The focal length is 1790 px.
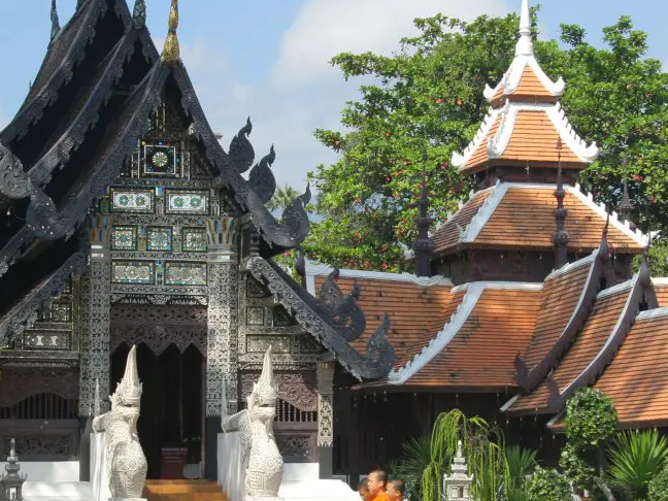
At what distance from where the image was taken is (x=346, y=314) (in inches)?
990

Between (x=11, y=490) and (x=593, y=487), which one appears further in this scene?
(x=11, y=490)

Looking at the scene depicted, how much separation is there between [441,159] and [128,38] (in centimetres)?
1333

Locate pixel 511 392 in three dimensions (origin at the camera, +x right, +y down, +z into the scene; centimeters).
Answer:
(276, 220, 2763)

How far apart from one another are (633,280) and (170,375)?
719cm

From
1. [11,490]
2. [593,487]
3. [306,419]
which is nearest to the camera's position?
[593,487]

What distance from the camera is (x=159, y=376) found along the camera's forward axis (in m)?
27.3

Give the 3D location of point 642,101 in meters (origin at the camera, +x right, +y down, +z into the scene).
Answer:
(6.88, -3.32, 39.76)

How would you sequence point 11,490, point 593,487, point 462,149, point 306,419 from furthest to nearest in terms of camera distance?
point 462,149 > point 306,419 > point 11,490 > point 593,487

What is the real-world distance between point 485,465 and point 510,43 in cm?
1760

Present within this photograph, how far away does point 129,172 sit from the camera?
23.9 meters

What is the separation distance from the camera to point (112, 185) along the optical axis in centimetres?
2375

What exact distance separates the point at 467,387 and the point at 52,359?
22.6 ft

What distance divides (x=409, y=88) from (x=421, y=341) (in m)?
13.9

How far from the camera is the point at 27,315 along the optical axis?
2263cm

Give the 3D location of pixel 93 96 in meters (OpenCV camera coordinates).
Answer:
(-3.29, -2.11, 24.55)

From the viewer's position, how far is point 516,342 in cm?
2883

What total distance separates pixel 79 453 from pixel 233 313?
111 inches

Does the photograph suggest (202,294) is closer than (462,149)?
Yes

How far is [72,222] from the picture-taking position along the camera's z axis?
22.8m

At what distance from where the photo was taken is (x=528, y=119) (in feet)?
107

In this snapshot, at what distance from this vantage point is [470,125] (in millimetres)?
39339
